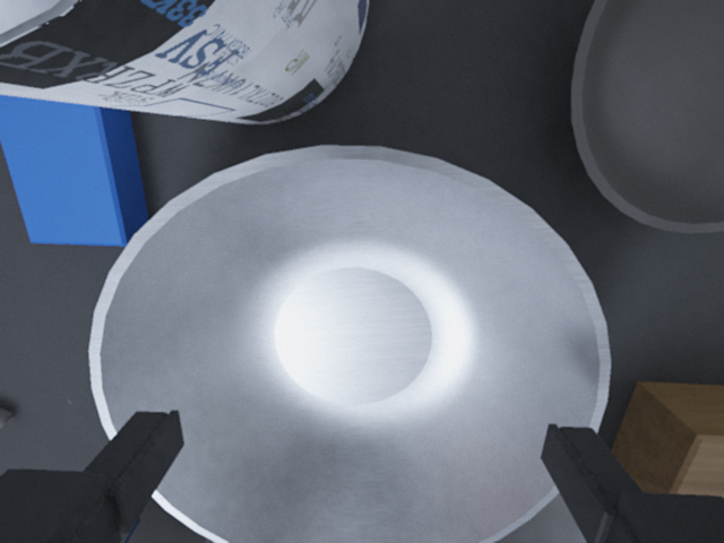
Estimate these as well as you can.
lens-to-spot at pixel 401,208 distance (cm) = 11.2
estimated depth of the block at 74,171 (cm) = 11.4
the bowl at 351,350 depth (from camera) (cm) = 15.1
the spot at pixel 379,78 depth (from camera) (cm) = 11.9
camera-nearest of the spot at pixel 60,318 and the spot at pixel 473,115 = spot at pixel 473,115
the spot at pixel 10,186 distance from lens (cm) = 13.2
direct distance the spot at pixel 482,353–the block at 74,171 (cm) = 15.5
